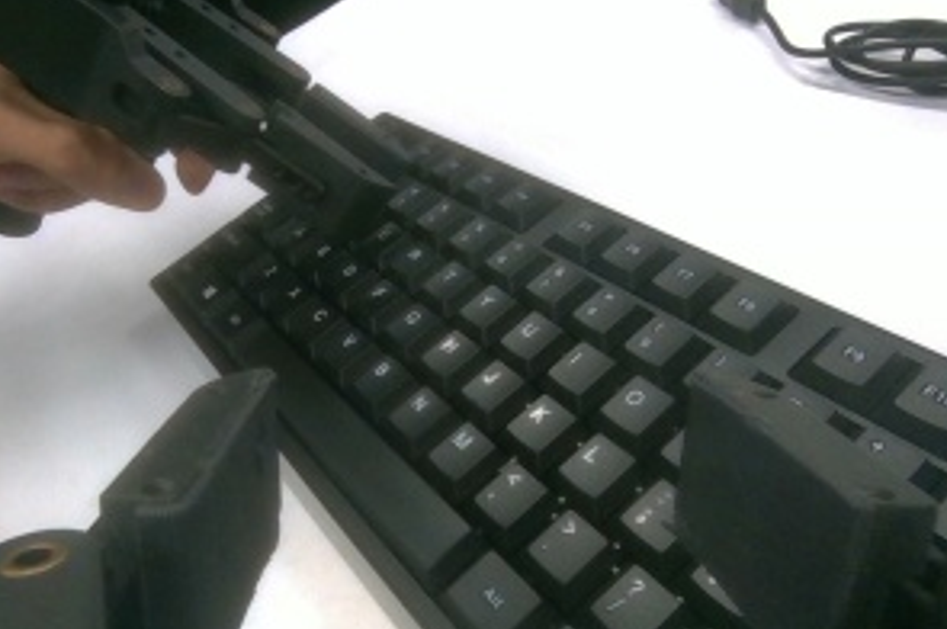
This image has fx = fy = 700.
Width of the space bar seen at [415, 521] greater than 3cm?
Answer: Nope.
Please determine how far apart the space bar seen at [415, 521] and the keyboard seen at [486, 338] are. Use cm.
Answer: 6.0cm.
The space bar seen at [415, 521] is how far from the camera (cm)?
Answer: 17.2cm.
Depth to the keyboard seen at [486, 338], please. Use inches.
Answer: 8.0in.
